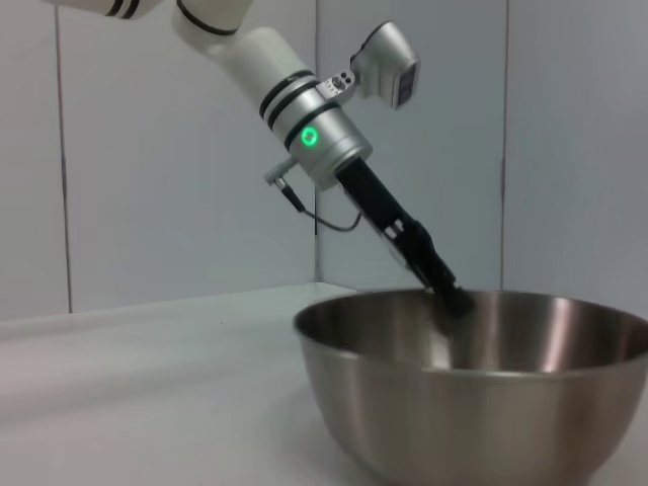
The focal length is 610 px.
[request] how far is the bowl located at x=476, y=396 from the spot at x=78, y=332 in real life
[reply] 0.569 m
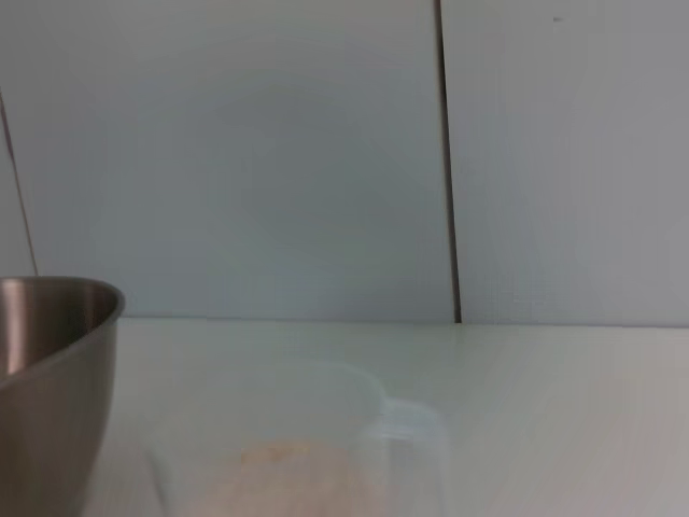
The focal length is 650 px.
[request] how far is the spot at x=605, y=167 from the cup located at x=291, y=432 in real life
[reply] 0.268 m
